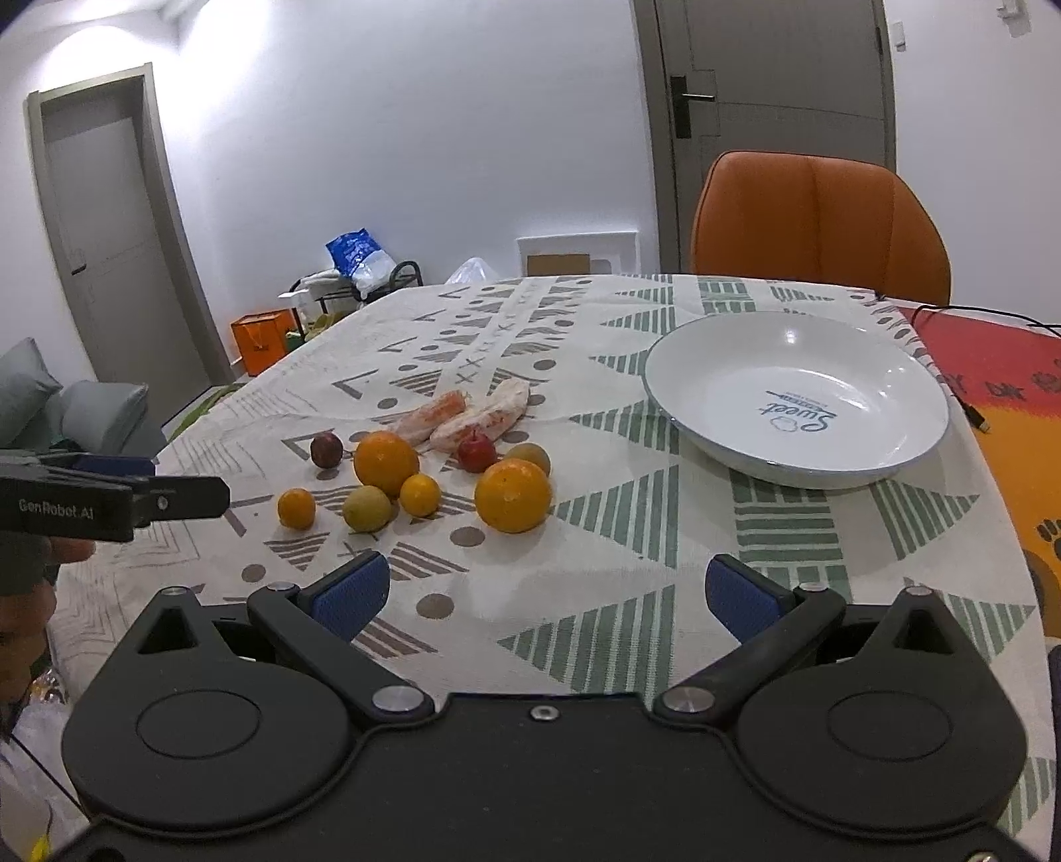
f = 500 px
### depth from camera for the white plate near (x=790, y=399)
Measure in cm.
32.0 cm.

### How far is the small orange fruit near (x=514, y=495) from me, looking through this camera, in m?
0.246 m.

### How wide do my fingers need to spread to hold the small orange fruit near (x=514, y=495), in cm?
3.9 cm.

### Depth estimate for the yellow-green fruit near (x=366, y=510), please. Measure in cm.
26.4 cm.

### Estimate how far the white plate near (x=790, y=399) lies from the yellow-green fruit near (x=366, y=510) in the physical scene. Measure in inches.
11.3 in.

